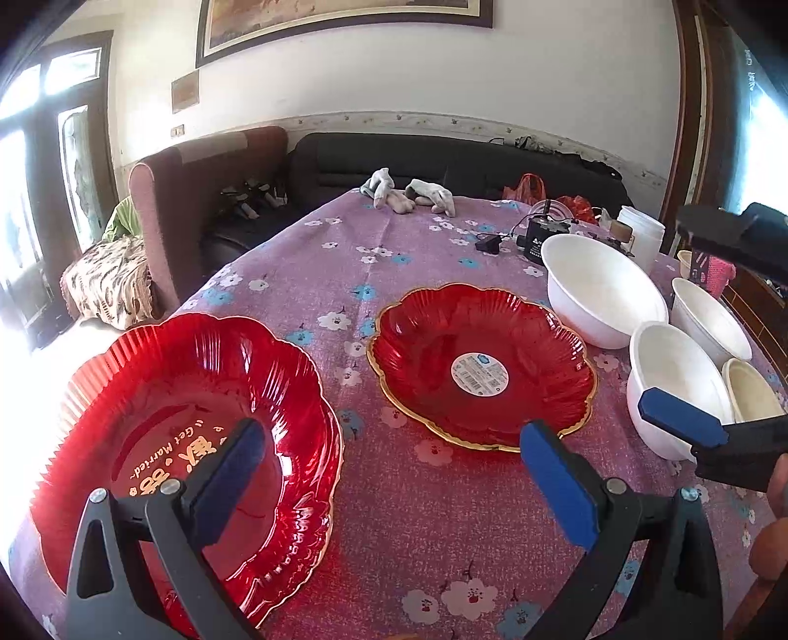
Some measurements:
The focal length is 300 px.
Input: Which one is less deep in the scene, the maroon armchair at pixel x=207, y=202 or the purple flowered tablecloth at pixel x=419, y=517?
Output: the purple flowered tablecloth
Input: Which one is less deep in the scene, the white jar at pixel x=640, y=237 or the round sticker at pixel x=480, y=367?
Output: the round sticker
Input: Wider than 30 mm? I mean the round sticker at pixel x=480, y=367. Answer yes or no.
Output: yes
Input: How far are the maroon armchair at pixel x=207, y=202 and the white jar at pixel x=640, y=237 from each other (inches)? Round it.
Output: about 55 in
